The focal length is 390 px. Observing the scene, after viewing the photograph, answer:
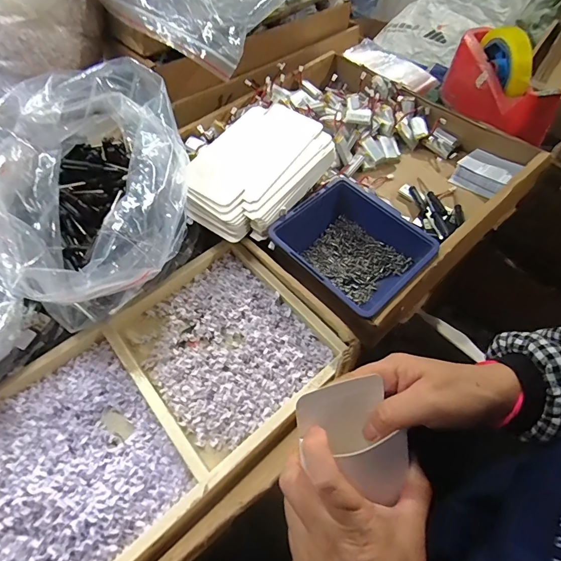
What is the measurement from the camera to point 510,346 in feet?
1.049

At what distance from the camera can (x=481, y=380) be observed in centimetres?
28.5

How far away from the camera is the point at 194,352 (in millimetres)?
389

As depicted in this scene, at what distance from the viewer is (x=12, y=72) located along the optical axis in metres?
0.514

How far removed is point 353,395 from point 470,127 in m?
0.425

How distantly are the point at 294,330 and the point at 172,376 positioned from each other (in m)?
0.123

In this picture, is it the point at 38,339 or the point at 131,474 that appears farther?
the point at 38,339

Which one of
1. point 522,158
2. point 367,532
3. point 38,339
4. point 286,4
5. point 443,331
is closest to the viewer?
point 367,532

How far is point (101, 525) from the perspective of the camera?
30.2 cm

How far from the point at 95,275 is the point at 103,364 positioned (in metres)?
0.104

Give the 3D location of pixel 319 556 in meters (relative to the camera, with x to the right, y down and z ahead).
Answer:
(0.025, 0.172, 0.257)

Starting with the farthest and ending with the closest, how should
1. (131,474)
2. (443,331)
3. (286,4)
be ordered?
(443,331), (286,4), (131,474)

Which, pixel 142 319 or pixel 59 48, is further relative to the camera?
pixel 59 48

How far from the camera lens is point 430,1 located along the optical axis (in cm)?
116.0

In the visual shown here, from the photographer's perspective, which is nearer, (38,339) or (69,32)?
(38,339)

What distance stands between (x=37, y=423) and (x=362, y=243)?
35.6 centimetres

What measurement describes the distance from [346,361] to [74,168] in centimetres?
36.1

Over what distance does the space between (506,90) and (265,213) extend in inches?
15.84

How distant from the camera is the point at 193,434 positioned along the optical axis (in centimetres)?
34.9

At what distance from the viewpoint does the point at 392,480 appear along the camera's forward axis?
291 mm

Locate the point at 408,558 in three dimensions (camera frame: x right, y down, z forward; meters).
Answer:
(0.080, 0.172, 0.253)

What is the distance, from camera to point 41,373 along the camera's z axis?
0.379m

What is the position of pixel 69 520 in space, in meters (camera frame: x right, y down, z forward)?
(-0.153, 0.173, 0.302)
